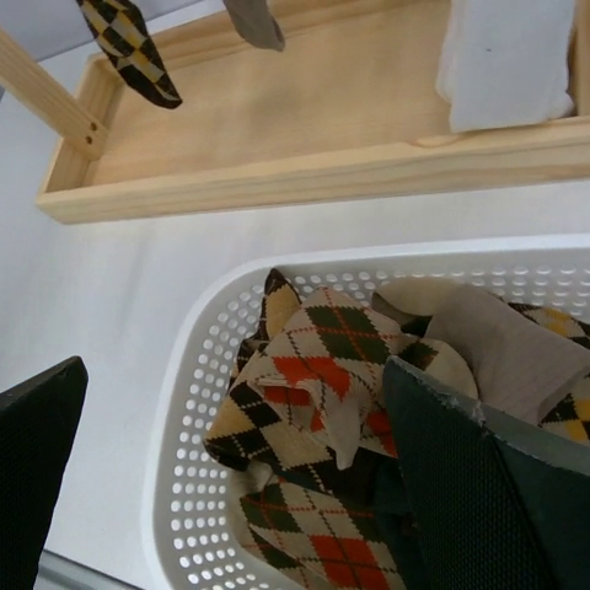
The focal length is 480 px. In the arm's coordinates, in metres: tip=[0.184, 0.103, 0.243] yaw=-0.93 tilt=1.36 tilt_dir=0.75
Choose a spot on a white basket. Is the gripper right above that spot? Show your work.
White basket: at (584, 275)
Where the gripper would land: (353, 435)
Gap right in the picture ~ 0.128 m
Gap up in the picture ~ 0.076 m
Picture right, in the arm's axes = (cos(yaw), sin(yaw)) = (cos(-0.93), sin(-0.93)) = (0.598, -0.802)
Picture up, in the arm's axes = (-sin(yaw), cos(yaw)) = (0.802, 0.598)
Move = gap right * picture right + gap up * picture up = 0.128 * (0.598, -0.802) + 0.076 * (0.802, 0.598) = (0.137, -0.057) m
Target = tip + move = (0.184, 0.103) + (0.137, -0.057) = (0.321, 0.046) m
Length of the move = sqrt(0.137**2 + (-0.057)**2) = 0.148 m
Lined up (within 0.02 m)? 0.148 >= 0.02, so no
